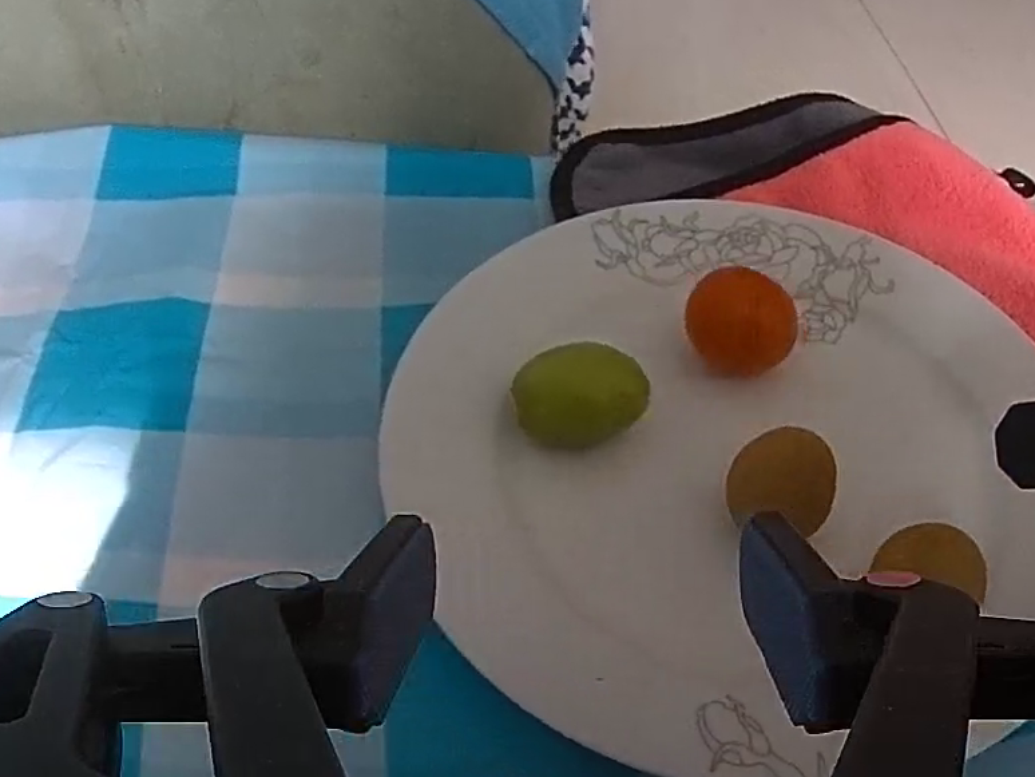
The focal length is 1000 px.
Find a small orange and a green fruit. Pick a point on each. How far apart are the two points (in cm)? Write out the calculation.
Small orange: pixel (741, 317), depth ≈ 28.5 cm
Green fruit: pixel (578, 396), depth ≈ 25.9 cm
Difference across the image ≈ 5.0 cm
Depth difference = 28.5 − 25.9 = 2.6 cm
Distance = √(difference across the image² + depth difference²) = √(5.0² + 2.6²) = 5.6 cm
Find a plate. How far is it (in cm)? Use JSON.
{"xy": [586, 571], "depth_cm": 24.2}
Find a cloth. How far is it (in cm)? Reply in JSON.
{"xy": [103, 360], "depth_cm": 28.3}
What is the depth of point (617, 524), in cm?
25.4
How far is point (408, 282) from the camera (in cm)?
33.1
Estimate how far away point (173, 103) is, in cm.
36.4
